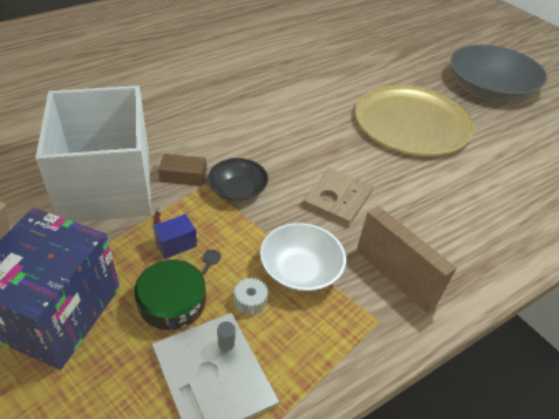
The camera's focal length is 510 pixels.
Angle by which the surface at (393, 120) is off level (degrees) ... 0
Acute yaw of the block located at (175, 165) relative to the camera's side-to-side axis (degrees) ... 4
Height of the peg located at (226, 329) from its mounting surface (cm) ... 3.0
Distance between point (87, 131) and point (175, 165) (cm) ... 14.8
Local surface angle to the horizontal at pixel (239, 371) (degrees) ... 0
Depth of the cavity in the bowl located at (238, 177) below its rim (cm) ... 2.0
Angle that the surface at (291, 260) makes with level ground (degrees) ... 1
